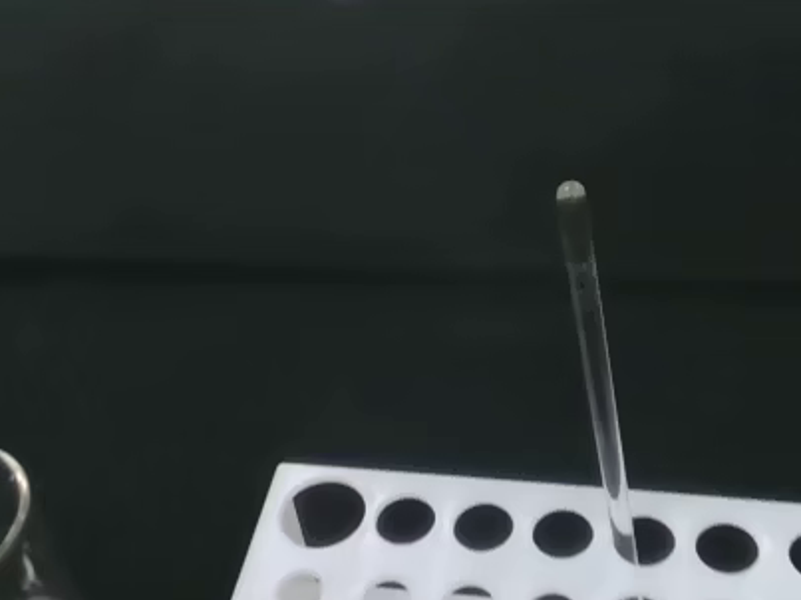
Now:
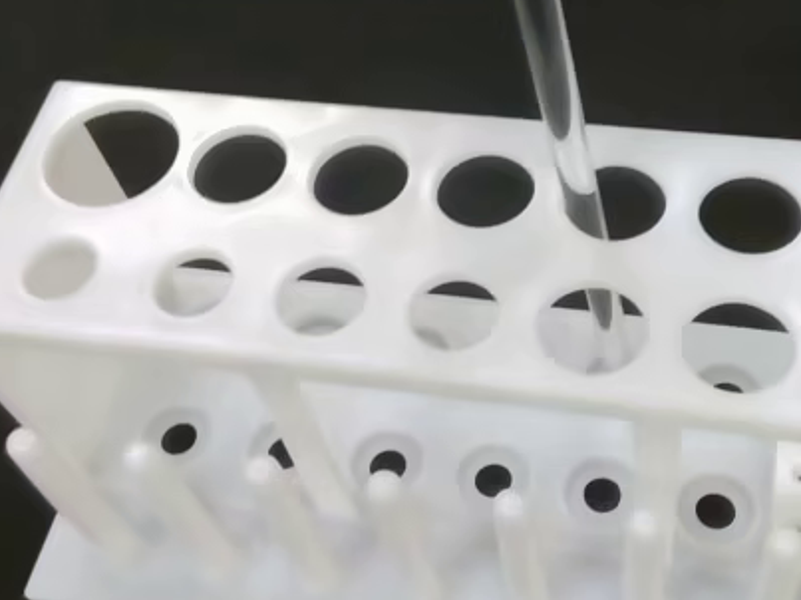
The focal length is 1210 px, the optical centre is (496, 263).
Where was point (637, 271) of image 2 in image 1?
[660, 585]
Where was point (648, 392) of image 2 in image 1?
out of view
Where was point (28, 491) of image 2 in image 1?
out of view
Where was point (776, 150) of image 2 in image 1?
[739, 505]
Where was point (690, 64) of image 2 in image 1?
[671, 427]
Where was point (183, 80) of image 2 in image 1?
[314, 441]
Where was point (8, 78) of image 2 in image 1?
[185, 442]
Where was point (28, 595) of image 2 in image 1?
out of view
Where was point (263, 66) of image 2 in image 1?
[370, 430]
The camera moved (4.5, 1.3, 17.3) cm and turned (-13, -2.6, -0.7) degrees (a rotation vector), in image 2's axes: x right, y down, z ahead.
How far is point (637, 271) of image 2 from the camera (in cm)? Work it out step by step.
Match in image 1: (660, 585)
Lens distortion: small
Without the rotation = (660, 585) rotated by (13, 2.6, 0.7) degrees = (708, 307)
Parallax in x = 708 - 637 = 71 px
Pixels from centre = 708 - 496 = 212 px
Depth = (focal length * move right - pixels from centre * move ahead) / parallax = (1210 * 4.5 - 212 * 17.3) / 71 = (5445 - 3667.6) / 71 = 1777.4 / 71 = 25.0 cm
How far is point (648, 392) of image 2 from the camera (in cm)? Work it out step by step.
Match in image 1: out of view, so can't triangulate
Estimated depth ~ 23.0 cm
